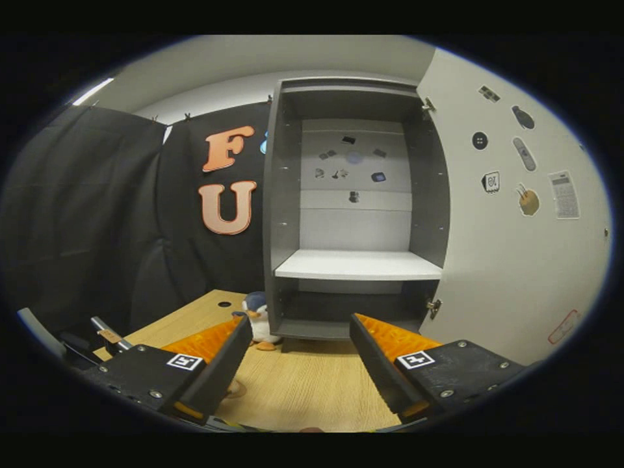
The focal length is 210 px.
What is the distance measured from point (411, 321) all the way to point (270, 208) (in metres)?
0.502

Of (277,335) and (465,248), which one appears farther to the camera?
(277,335)

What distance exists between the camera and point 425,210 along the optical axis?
53.1cm

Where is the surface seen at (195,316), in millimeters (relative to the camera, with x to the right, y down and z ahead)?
(-423, 343, 620)

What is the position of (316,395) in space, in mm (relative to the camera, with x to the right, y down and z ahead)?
(16, 375, 303)

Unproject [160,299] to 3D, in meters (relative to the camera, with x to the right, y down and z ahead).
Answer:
(-0.722, 0.353, 0.749)

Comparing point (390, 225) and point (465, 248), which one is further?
point (390, 225)

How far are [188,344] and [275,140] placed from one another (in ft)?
1.343

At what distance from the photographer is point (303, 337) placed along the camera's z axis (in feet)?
1.463

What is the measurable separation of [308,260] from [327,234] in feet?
0.617

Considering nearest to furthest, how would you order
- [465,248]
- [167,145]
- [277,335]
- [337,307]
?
1. [465,248]
2. [277,335]
3. [337,307]
4. [167,145]

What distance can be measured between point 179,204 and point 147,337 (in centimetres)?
73.2

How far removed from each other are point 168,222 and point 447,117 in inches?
46.20

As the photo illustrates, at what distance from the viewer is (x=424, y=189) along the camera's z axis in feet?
1.717

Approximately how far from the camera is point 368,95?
0.469 m

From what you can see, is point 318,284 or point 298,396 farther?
point 318,284

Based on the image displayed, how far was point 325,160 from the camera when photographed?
684 millimetres

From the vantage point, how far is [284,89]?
1.405 feet

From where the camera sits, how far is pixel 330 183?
687mm

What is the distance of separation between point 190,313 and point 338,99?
3.228ft

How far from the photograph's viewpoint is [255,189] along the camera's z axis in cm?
87.2

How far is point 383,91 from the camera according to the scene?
0.435 meters

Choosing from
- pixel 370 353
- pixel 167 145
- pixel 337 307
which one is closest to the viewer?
pixel 370 353
